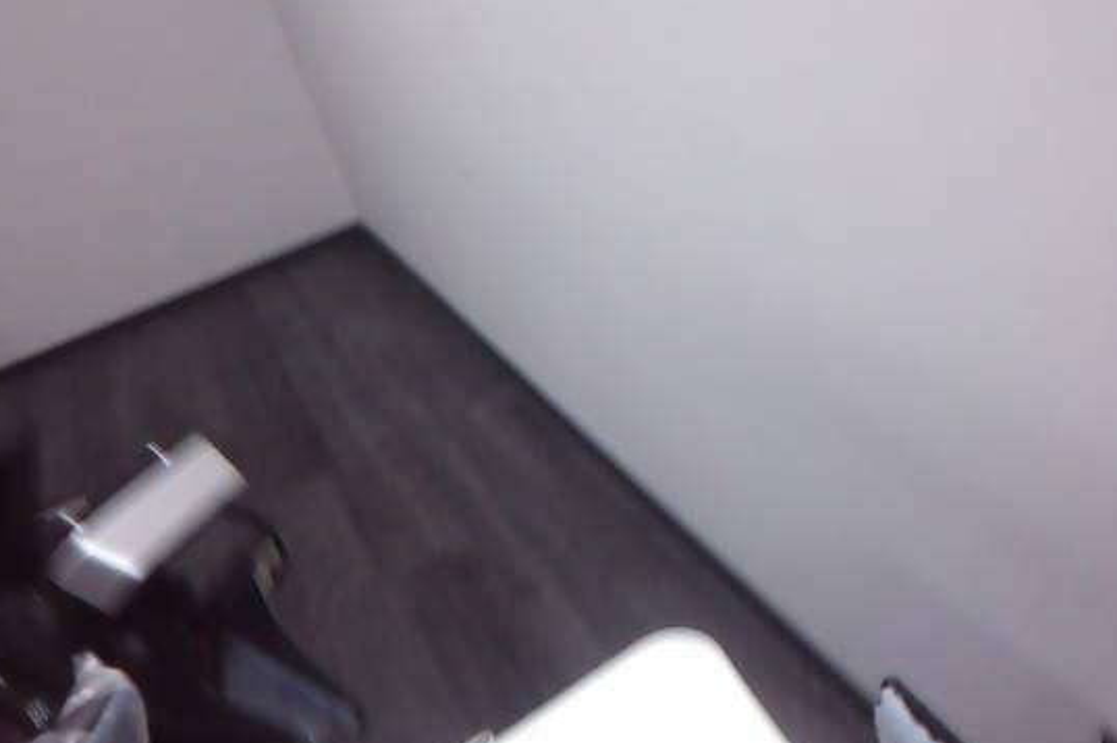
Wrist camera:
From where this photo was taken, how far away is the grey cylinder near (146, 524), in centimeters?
about 32.7 cm
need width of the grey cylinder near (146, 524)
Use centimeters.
about 2.8 cm
